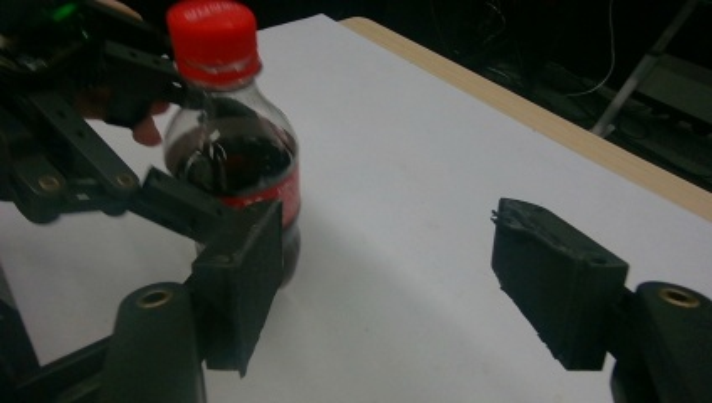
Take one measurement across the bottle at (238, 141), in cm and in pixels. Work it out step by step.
Actual size ~ 5.6 cm
Edge pixels: (165, 141), (296, 141)
Size in pixels = 296 - 165 = 131 px
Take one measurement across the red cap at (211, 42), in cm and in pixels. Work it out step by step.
Actual size ~ 2.9 cm
Edge pixels: (173, 47), (255, 37)
Size in pixels = sqrt((255 - 173)**2 + (47 - 37)**2) = 83 px
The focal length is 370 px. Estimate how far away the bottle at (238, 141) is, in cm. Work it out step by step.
Distance = focal length * actual size / size in pixels = 370 * 5.6 / 131 = 15.8 cm
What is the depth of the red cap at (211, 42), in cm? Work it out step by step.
Distance = focal length * actual size / size in pixels = 370 * 2.9 / 83 = 12.9 cm
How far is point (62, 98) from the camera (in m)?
0.14
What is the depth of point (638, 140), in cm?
156.9
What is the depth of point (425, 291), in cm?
28.1
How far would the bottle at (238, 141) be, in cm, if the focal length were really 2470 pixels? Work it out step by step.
Distance = focal length * actual size / size in pixels = 2470 * 5.6 / 131 = 105.6 cm
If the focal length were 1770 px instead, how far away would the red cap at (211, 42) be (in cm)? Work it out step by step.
Distance = focal length * actual size / size in pixels = 1770 * 2.9 / 83 = 61.8 cm
